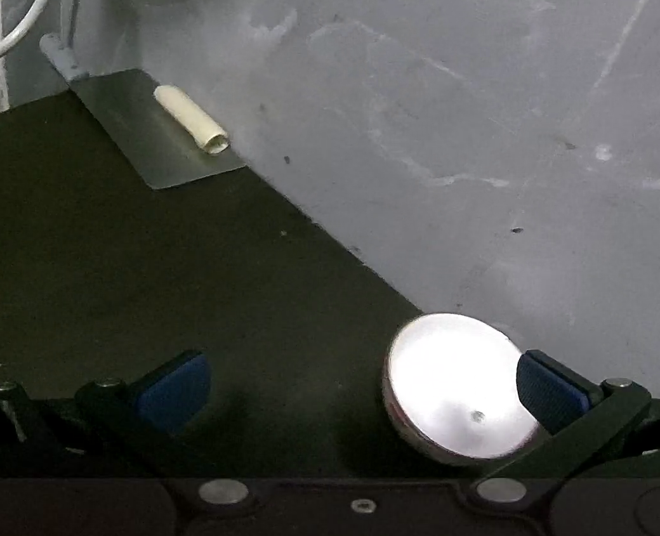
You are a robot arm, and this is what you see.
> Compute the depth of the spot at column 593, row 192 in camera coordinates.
7.8 inches
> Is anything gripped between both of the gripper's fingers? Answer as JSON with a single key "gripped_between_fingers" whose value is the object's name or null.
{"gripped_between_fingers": null}
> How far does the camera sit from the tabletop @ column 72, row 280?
9.9 inches
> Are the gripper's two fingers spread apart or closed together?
Spread apart
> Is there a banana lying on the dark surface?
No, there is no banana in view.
